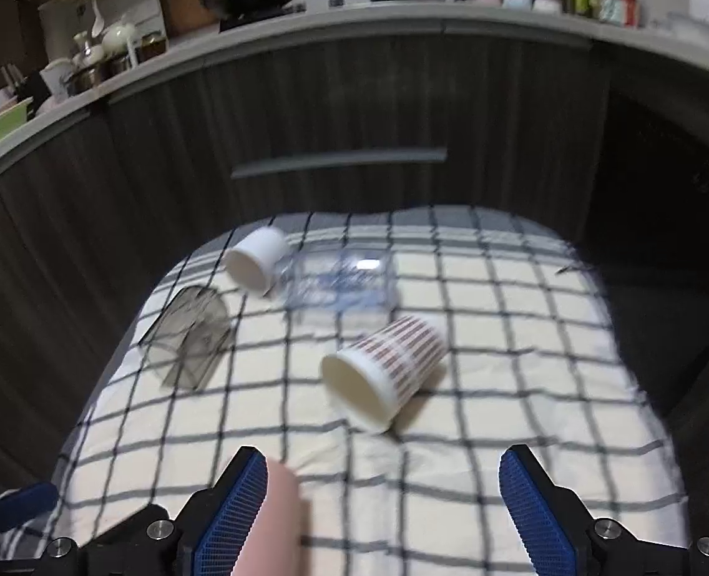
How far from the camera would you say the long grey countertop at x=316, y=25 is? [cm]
I'd say 75.7 cm.
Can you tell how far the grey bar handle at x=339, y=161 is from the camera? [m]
Close to 0.996 m.
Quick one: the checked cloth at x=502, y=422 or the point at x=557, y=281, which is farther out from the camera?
The point at x=557, y=281 is further.
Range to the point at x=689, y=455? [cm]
The camera is 41.1 cm from the point at x=689, y=455.
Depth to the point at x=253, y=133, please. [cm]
Depth: 96.5 cm.
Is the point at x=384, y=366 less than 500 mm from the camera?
yes
